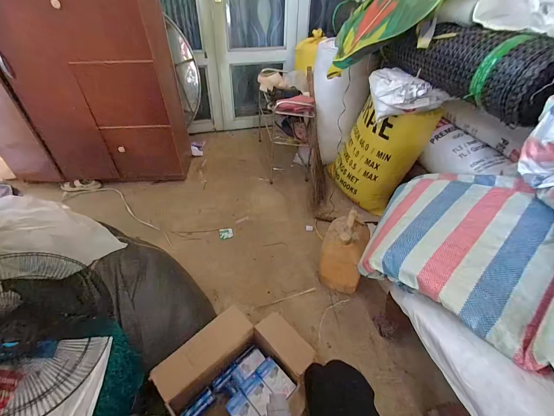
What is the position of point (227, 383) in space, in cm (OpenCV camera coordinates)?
(-17.3, 60.9, 95.1)

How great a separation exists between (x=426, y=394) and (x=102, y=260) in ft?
4.081

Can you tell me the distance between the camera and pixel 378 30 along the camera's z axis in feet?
4.307

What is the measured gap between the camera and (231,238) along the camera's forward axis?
1619mm

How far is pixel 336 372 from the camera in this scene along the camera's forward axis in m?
0.658

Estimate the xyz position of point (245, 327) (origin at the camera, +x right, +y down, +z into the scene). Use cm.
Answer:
(-11.8, 44.5, 102.0)

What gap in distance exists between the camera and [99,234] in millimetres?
945

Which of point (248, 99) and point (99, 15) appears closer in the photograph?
point (99, 15)

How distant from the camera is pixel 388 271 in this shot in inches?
31.72

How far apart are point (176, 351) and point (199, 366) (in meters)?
0.091

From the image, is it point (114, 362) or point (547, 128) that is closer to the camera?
point (547, 128)

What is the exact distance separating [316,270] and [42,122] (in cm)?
174.0

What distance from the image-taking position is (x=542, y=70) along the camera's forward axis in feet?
2.578

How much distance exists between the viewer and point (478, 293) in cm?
67.5

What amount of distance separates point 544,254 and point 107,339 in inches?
47.00

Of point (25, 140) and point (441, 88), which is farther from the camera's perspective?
point (25, 140)

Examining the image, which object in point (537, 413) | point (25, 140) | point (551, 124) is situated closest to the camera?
point (537, 413)

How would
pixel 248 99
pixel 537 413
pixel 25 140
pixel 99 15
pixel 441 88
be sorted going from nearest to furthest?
pixel 537 413 → pixel 441 88 → pixel 99 15 → pixel 25 140 → pixel 248 99

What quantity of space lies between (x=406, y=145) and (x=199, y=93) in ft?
5.231

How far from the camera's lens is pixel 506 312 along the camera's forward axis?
63.7cm

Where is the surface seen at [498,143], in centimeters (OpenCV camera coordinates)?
(98.5, -28.8, 122.6)

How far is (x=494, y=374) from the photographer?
2.014 ft

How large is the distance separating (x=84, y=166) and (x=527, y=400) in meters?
2.180
